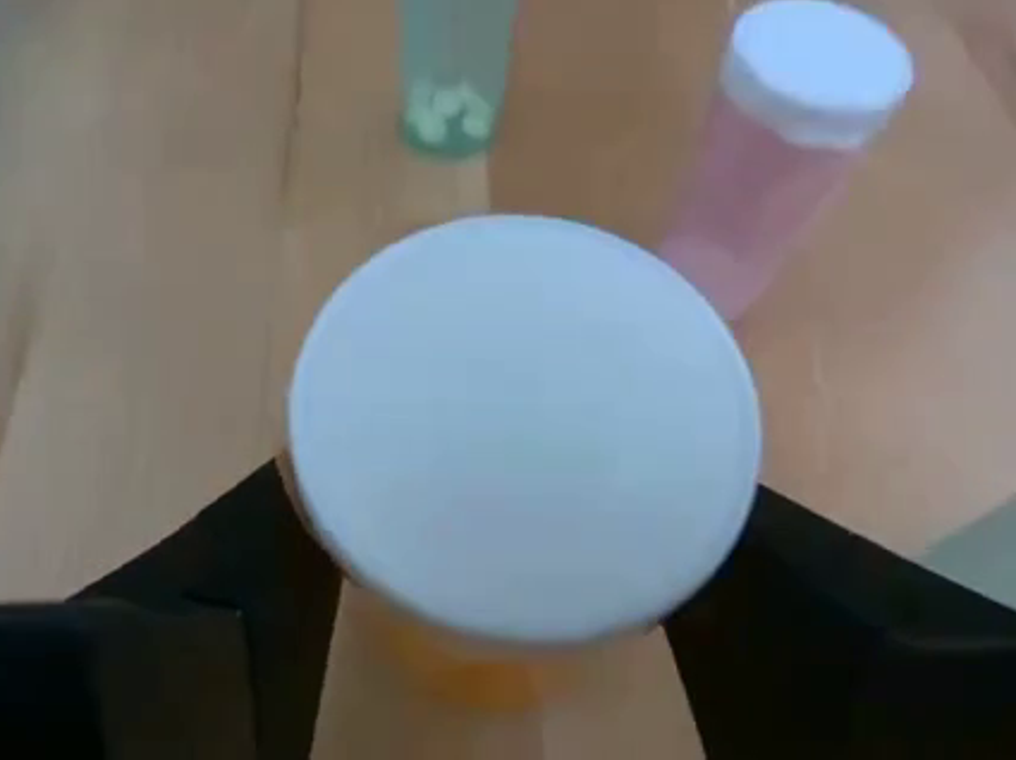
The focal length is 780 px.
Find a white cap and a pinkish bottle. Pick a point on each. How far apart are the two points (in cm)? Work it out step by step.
White cap: pixel (527, 436), depth ≈ 7.5 cm
Pinkish bottle: pixel (818, 63), depth ≈ 11.8 cm
Difference in the image plane ≈ 7.2 cm
Depth difference = 11.8 − 7.5 = 4.3 cm
Straight-line distance = √(difference in the image plane² + depth difference²) = √(7.2² + 4.3²) = 8.4 cm
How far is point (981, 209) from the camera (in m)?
0.19
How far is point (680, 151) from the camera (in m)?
0.20
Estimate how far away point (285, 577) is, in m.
0.07
